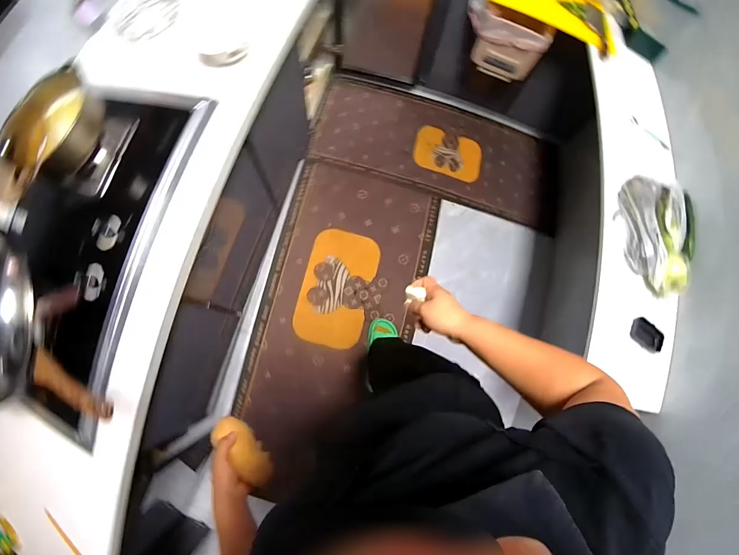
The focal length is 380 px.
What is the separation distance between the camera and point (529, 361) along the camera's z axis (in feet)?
1.358

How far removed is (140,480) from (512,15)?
1.615 metres

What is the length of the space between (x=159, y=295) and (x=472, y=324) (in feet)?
1.777

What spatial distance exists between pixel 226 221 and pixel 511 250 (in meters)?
1.160

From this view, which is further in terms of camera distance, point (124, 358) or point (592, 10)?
point (592, 10)

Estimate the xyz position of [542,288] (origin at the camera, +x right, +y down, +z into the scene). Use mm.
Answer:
(708, 50, 1408)

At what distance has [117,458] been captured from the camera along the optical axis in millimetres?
546

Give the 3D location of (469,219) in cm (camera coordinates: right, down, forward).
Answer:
(41.1, -22.8, 147.8)

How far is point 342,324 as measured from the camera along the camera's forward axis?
1.343m

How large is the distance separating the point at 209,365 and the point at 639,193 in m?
1.433

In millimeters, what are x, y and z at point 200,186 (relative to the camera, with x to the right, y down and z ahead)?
(-324, -174, 654)

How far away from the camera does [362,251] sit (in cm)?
140.7

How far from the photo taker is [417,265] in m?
1.428

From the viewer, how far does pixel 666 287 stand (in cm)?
63.8

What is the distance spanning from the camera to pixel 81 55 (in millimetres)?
652

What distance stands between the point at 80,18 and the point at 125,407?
98.4 centimetres

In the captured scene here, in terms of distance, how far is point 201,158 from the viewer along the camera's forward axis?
2.154 ft

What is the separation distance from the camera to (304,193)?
56.18 inches

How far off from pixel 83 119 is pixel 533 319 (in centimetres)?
151.3

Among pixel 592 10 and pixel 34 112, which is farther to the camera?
pixel 592 10
